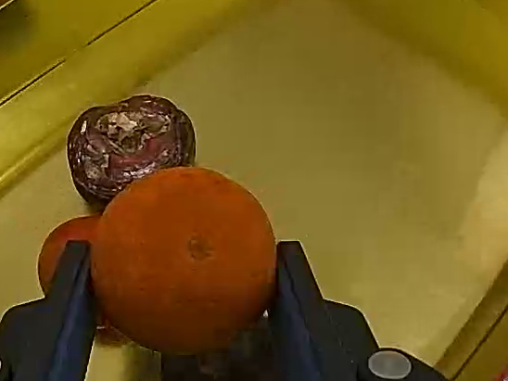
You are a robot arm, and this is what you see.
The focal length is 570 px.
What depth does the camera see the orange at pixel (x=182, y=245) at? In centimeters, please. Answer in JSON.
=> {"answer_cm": 10.2}
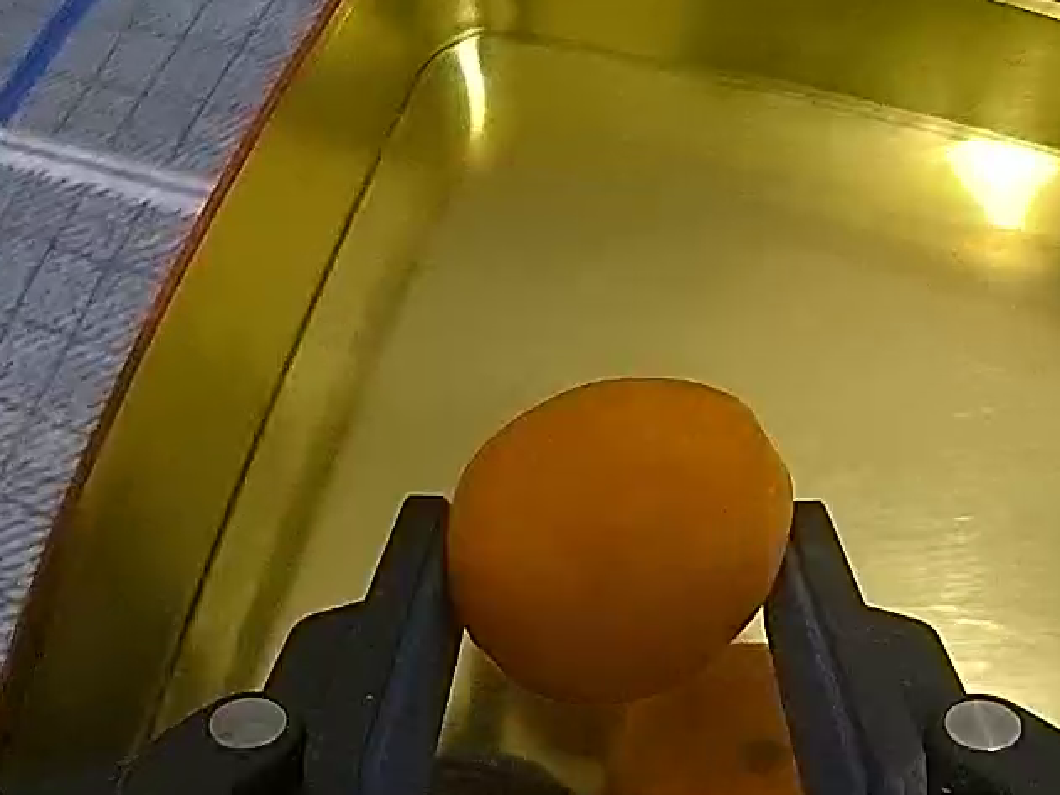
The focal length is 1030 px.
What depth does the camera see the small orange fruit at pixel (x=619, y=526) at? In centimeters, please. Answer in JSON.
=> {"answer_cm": 9.8}
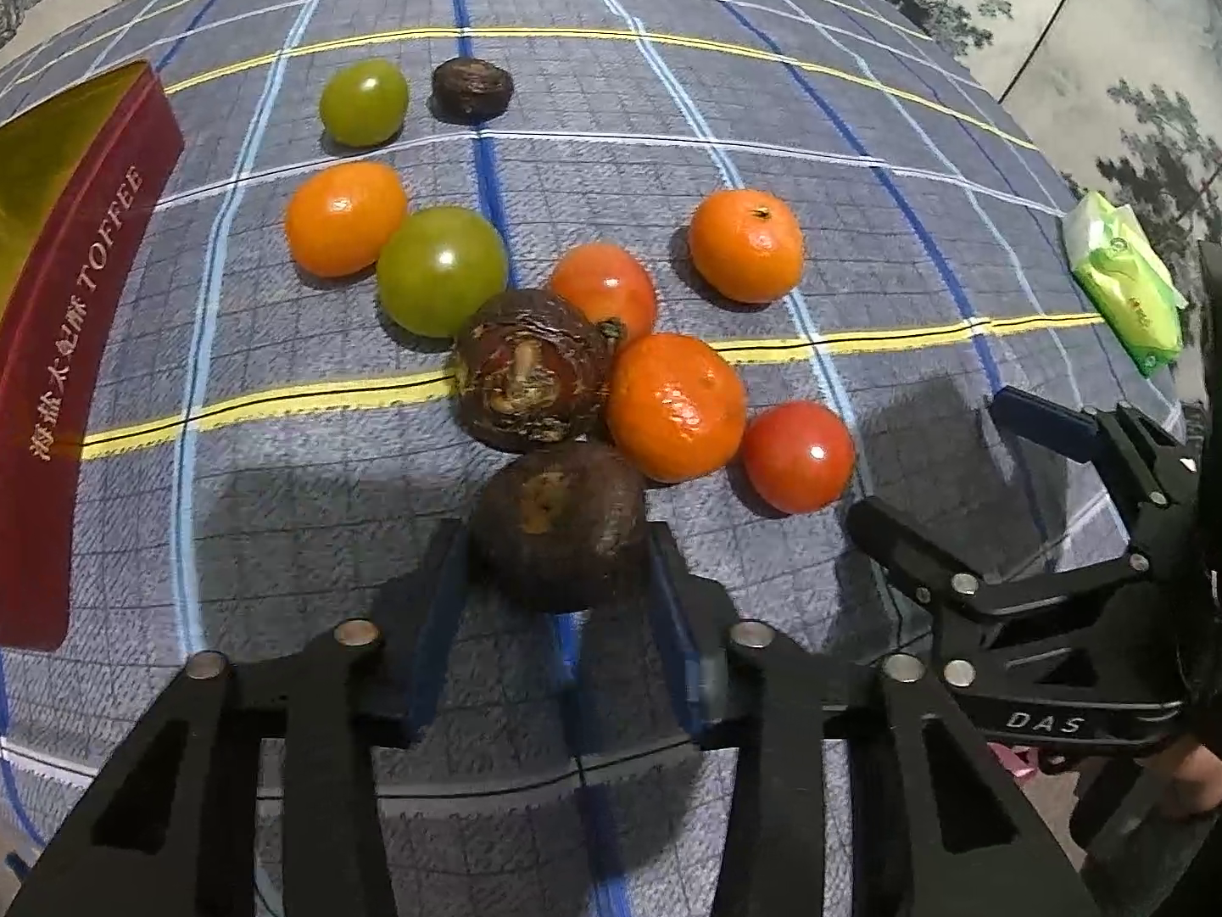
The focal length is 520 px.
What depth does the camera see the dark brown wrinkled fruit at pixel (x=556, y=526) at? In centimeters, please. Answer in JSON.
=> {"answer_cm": 10.6}
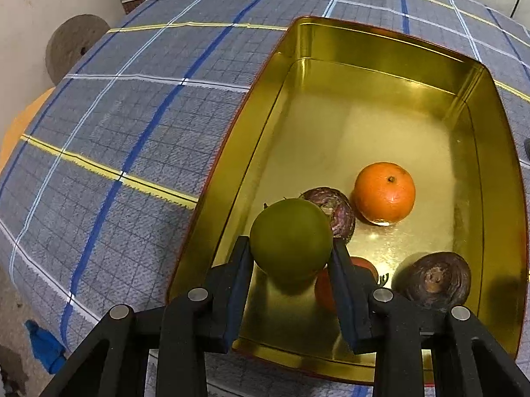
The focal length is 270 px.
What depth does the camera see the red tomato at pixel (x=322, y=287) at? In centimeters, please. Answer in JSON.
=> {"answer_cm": 13.0}
